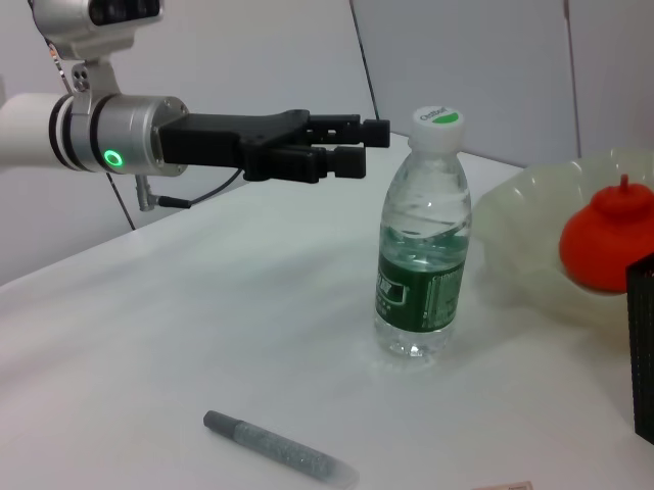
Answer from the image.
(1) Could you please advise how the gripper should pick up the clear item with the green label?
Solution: Grip it gently around its body and keep it upright, as the thin plastic could be crushed if squeezed too hard.
(2) Could you figure out which of the spot at pixel (343, 172) and the spot at pixel (232, 373) is farther away? Answer in JSON.
Solution: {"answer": "spot at pixel (232, 373)"}
(3) Measured from the camera, is the spot @ (277, 447) farther than the spot at pixel (62, 231)? Answer in JSON.
Solution: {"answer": false}
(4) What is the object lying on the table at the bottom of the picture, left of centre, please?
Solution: It looks like a slim grey pen or marker with a dark end.
(5) Is the spot at pixel (161, 321) at a shallower depth than the spot at pixel (393, 294)? Answer in JSON.
Solution: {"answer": false}
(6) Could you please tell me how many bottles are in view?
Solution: Just one bottle.
